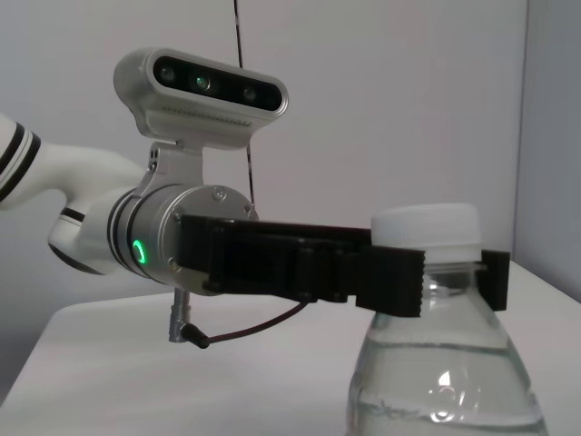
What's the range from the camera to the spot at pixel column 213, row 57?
64.7 centimetres.
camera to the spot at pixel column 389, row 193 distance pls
73.8 centimetres.
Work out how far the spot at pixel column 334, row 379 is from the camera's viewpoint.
50.4 centimetres.
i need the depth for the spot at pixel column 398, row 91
69.9 centimetres.
